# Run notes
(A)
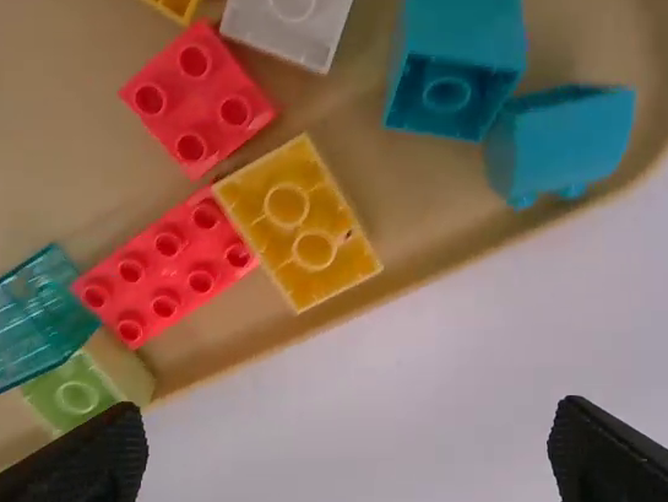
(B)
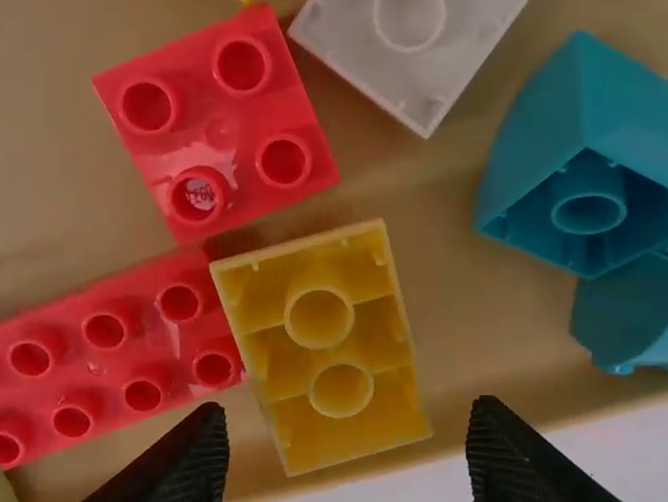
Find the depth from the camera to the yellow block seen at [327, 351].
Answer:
The depth is 97mm.
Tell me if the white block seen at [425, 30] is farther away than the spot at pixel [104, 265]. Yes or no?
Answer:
No
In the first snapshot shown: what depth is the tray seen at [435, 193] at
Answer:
It's 164mm away.
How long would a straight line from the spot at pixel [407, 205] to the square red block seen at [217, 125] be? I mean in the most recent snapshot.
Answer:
About 46mm apart.
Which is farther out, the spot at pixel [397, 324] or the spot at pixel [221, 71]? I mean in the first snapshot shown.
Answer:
The spot at pixel [397, 324] is further.
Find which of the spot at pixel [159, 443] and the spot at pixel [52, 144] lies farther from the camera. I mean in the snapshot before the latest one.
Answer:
Looks like the spot at pixel [159, 443].
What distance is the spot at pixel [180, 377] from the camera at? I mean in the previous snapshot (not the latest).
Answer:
The depth is 188mm.
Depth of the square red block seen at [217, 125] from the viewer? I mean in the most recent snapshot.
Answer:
Around 83mm.
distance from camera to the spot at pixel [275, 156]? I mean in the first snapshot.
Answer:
I'd say 139mm.
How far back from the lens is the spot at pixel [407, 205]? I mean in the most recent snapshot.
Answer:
About 109mm.
